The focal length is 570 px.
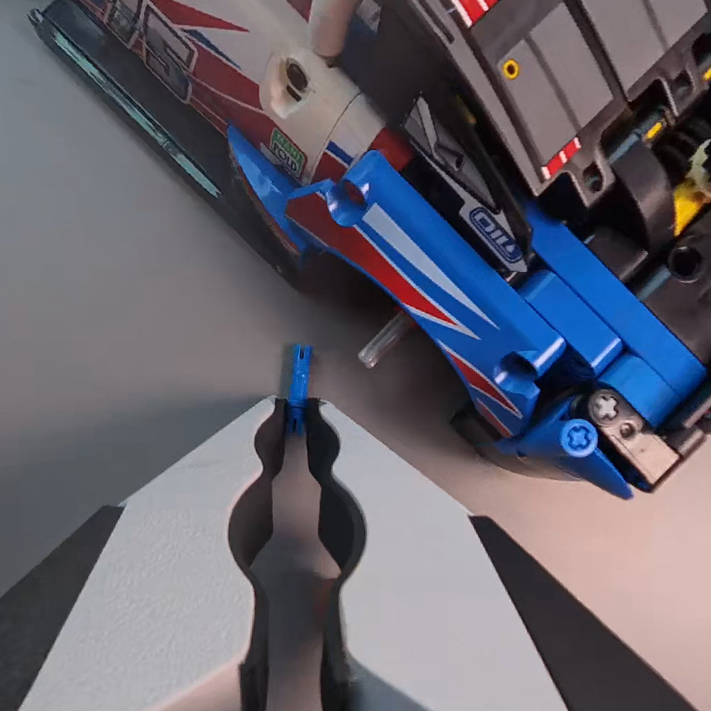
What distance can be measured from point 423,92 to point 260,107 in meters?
0.037

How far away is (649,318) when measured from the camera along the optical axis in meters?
0.121

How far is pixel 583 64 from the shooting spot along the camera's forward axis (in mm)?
112

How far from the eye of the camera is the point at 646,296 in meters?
0.122

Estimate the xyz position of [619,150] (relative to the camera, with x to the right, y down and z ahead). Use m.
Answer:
(0.047, -0.035, 0.118)

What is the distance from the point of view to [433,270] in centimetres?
11.9

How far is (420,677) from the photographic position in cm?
6.4

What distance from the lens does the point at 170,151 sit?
0.159 metres

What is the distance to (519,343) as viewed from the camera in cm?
11.7

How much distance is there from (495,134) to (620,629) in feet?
0.434

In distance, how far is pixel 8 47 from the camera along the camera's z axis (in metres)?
0.164

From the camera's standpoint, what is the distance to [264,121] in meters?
0.132

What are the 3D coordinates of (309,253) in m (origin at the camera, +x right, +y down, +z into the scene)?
(-0.012, -0.023, 0.145)

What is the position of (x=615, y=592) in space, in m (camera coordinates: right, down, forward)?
(0.072, 0.067, 0.157)
